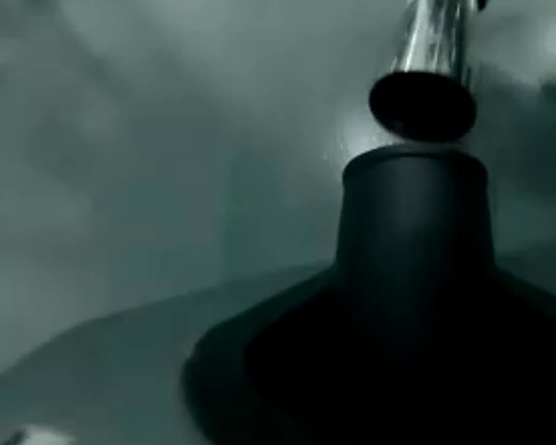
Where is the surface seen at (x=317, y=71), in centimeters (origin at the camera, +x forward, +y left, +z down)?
(24.8, -2.7, -13.0)

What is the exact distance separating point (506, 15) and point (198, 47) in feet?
1.121

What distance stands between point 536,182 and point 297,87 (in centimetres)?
20.7

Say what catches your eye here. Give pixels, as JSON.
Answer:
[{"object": "floor nozzle", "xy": [413, 266]}]

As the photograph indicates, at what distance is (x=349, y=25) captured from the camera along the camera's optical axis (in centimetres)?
25.3

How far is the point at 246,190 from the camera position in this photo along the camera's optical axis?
0.237 meters

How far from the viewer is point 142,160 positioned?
0.292 m

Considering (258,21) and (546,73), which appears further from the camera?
(258,21)

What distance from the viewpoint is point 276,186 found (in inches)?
8.96

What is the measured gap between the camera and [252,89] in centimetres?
26.8

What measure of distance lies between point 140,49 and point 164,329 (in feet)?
1.074

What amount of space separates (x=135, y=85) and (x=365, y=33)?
263 millimetres

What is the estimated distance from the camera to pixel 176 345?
0.739 ft

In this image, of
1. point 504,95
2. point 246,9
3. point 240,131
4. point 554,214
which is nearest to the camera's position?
point 554,214

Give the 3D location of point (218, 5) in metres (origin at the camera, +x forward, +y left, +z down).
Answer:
(0.345, 0.099, -0.263)

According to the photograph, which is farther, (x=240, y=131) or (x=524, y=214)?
(x=240, y=131)

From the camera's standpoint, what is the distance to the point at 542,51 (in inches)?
6.36

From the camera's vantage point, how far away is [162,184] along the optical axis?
0.890 ft
